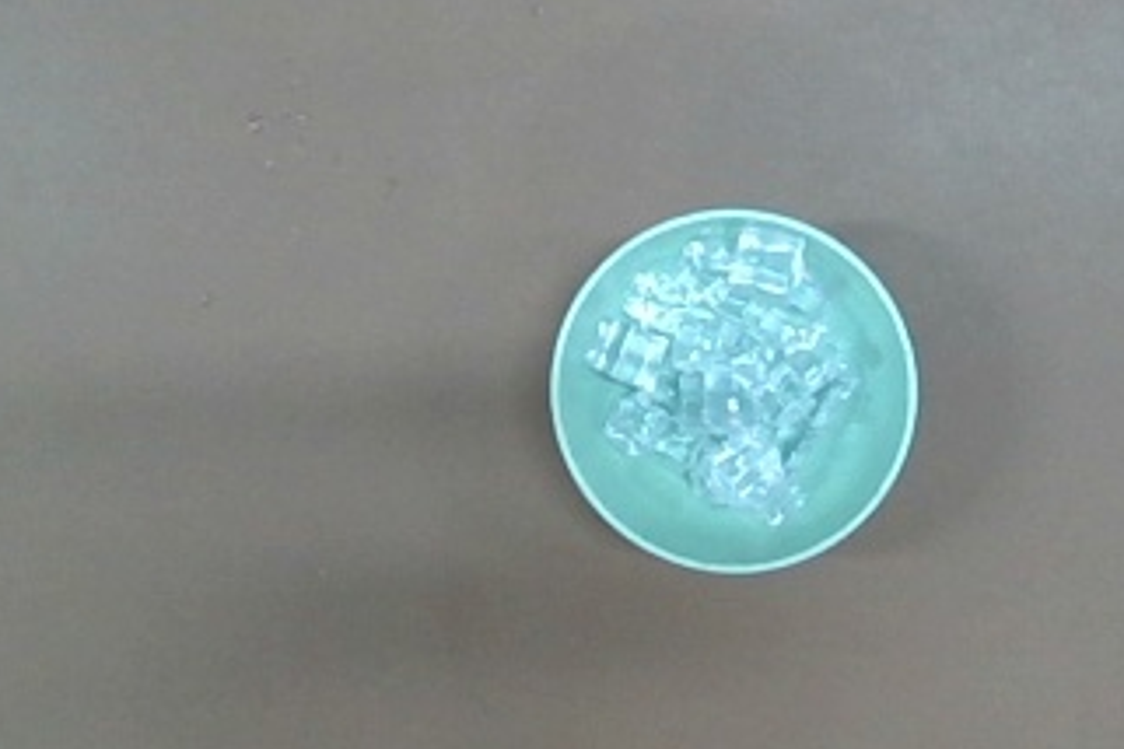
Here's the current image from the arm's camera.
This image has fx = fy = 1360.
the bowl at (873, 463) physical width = 136 mm
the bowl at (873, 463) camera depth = 507 mm
